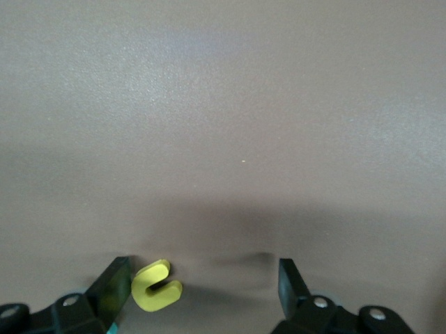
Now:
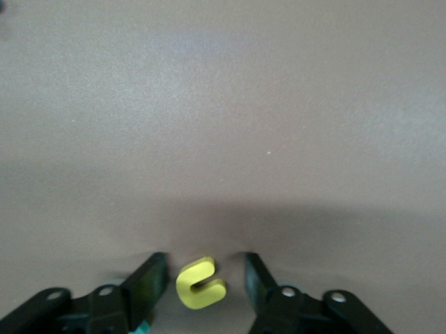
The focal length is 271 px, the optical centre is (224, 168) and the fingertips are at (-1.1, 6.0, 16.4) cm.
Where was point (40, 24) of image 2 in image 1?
[18, 18]
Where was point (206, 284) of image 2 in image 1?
[162, 286]
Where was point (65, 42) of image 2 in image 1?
[43, 39]
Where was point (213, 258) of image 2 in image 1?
[169, 260]
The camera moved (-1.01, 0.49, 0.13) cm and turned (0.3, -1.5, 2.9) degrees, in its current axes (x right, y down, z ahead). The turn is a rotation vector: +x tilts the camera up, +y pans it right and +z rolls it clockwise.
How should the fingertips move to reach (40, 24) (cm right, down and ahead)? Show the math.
In image 1: (18, 18)
Lens distortion: small
Without the rotation = (18, 18) rotated by (-0.3, 1.5, -2.9) degrees = (22, 33)
Shift in x = 22 - 40 = -18 px
Pixels from centre = 22 - 224 = -202 px
Depth = (focal length * move right - pixels from centre * move ahead) / shift = (271 * (-1.01) - (-202) * 0.13) / (-18) = (-273.71 - (-26.26)) / (-18) = -247.45 / (-18) = 13.7 cm
Right of the camera: about -9.4 cm
Down from the camera: about -7.4 cm
From the fingertips = (right, down, depth) - fingertips = (-9.4, -7.4, 13.7) - (-1.1, 6.0, 16.4) = (-8.3, -13.4, -2.7) cm
Between the fingers? no
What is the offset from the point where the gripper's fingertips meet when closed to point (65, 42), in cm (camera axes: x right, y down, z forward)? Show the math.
In image 1: (43, 39)
Lens distortion: small
Without the rotation = (43, 39) rotated by (-0.3, 1.5, -2.9) degrees = (47, 52)
Shift in x = 47 - 65 = -18 px
Pixels from centre = 47 - 224 = -177 px
Depth = (focal length * move right - pixels from centre * move ahead) / shift = (271 * (-1.01) - (-177) * 0.13) / (-18) = (-273.71 - (-23.01)) / (-18) = -250.7 / (-18) = 13.9 cm
Right of the camera = (x - centre x) * depth / focal length = (65 - 224) * 13.9 / 271 = -8.2 cm
Down from the camera = (y - centre y) * depth / focal length = (42 - 168) * 13.9 / 271 = -6.5 cm
From the fingertips = (right, down, depth) - fingertips = (-8.2, -6.5, 13.9) - (-1.1, 6.0, 16.4) = (-7.1, -12.5, -2.5) cm
Between the fingers? no
